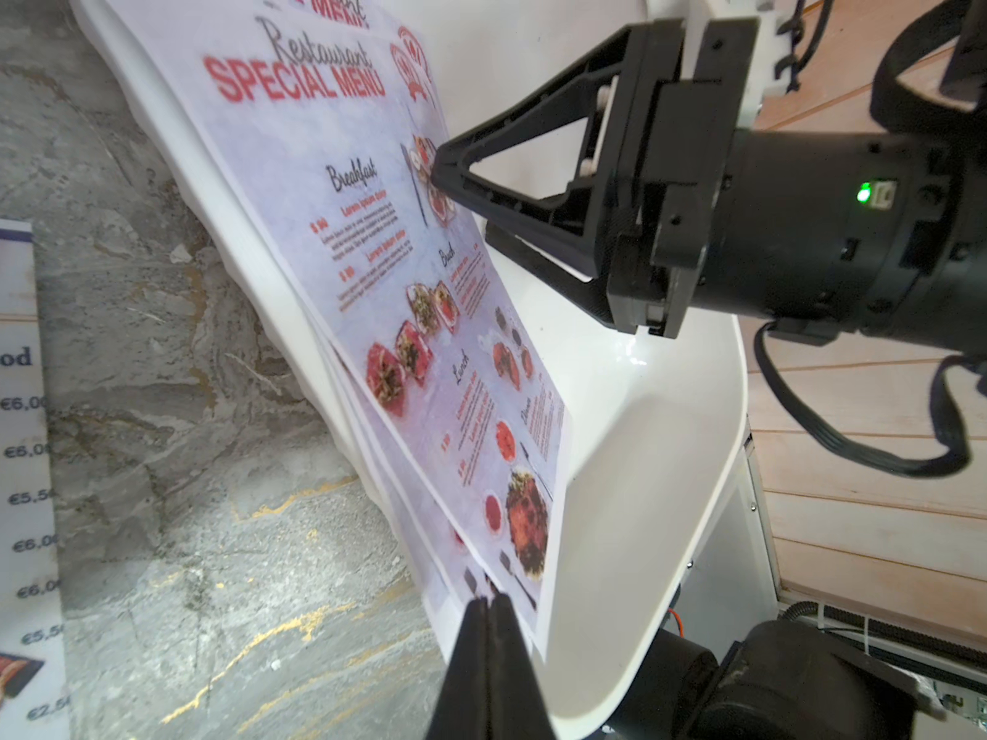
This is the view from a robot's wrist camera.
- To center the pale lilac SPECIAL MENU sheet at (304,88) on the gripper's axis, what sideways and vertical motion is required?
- left 5.1 cm and up 10.3 cm
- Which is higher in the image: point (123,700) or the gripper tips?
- the gripper tips
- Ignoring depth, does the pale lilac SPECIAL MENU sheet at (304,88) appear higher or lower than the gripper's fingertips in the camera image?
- higher
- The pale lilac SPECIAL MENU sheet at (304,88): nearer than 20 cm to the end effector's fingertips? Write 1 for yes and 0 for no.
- 1
